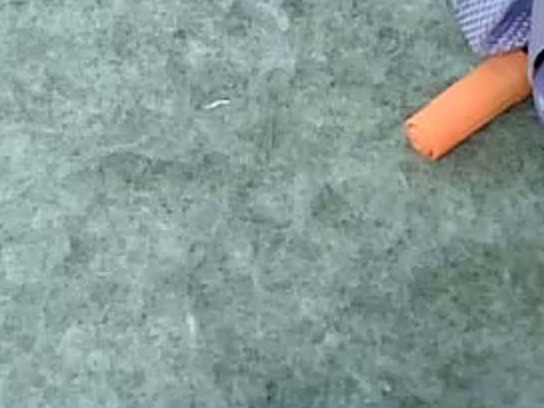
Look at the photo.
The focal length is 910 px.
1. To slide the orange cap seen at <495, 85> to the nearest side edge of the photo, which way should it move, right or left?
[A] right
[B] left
A
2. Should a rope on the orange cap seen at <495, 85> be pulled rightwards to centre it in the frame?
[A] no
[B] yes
A
